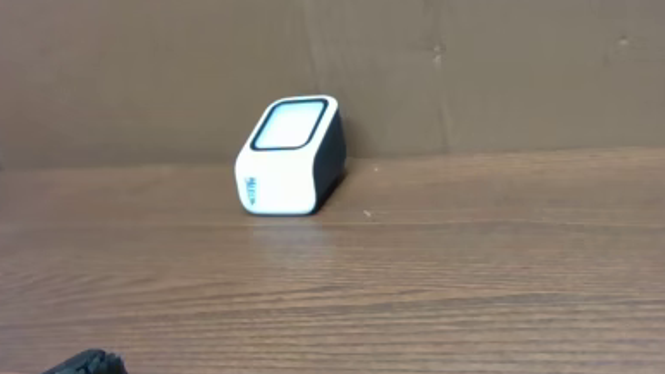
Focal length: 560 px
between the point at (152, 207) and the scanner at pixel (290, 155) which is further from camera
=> The point at (152, 207)
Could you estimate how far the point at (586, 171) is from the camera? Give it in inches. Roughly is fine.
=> 21 in
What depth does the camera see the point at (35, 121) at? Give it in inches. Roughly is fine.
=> 36 in
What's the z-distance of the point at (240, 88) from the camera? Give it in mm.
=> 723 mm
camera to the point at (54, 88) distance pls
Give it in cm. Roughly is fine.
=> 86 cm
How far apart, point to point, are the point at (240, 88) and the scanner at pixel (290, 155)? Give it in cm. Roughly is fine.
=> 19 cm
